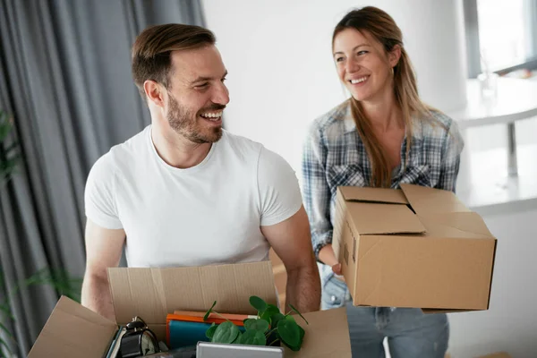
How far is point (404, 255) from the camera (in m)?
1.23
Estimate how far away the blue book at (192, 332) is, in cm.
111.8
